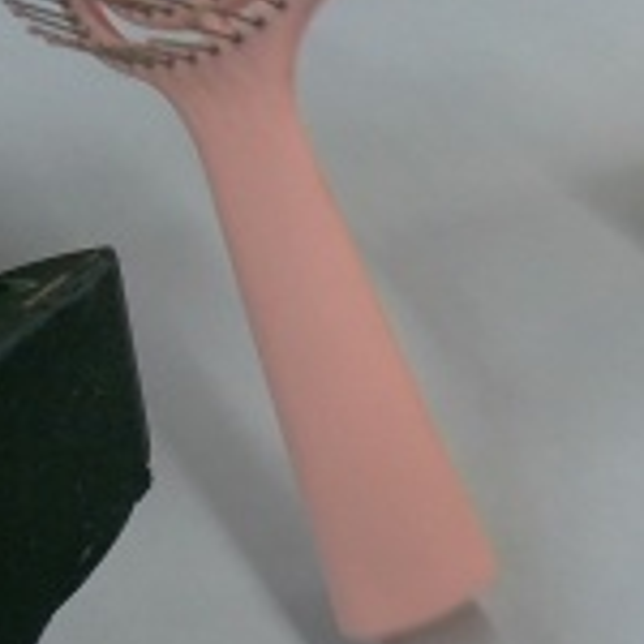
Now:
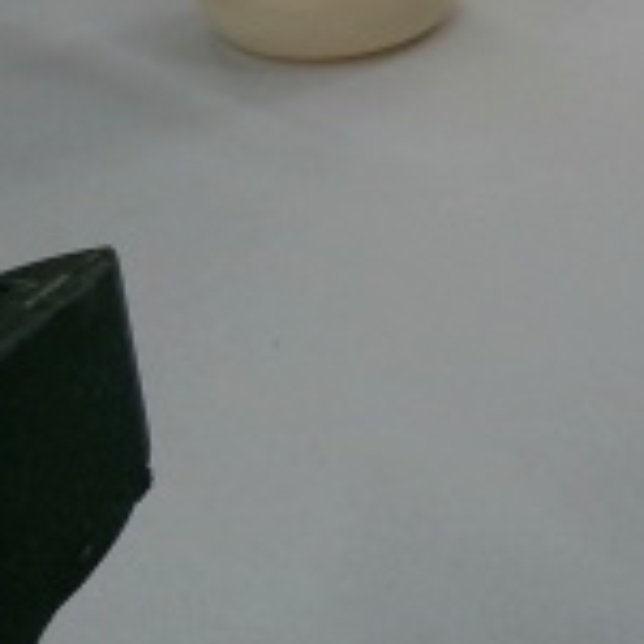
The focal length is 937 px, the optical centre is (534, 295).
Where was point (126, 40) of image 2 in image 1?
[572, 188]
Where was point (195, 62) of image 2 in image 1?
out of view
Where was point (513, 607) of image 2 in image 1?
out of view
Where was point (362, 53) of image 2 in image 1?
out of view
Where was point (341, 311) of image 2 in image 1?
out of view
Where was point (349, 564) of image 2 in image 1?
out of view
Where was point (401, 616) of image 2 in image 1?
out of view
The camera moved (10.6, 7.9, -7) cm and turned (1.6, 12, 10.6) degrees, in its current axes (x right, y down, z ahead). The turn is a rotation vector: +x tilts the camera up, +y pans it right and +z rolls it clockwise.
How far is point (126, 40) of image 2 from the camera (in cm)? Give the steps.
In image 1: (572, 188)
Lens distortion: small
Corrected for the turn = (572, 188) rotated by (-1.6, -12, -10.6) degrees = (357, 226)
Parallax in x = 357 - 126 = 231 px
Pixels from centre = 357 - 534 = -177 px
Depth = (focal length * move right - pixels from centre * move ahead) / parallax = (937 * 10.6 - (-177) * (-7)) / 231 = (9932.2 - 1239) / 231 = 8693.2 / 231 = 37.6 cm
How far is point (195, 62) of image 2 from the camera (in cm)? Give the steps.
In image 1: out of view, so can't triangulate
Depth by eye ~ 35.1 cm
